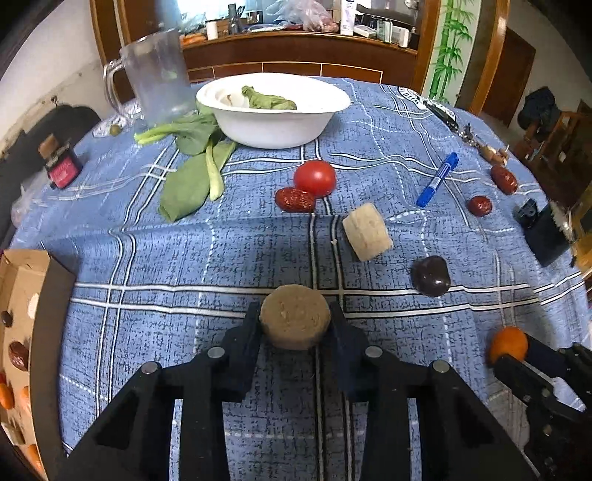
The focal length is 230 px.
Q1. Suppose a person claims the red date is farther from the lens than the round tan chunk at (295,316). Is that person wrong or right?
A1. Right

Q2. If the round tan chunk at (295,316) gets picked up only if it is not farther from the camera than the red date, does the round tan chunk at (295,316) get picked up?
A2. Yes

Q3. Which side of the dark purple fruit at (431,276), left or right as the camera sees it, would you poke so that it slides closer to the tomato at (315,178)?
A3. Right

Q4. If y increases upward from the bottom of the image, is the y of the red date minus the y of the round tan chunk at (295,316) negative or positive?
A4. Positive

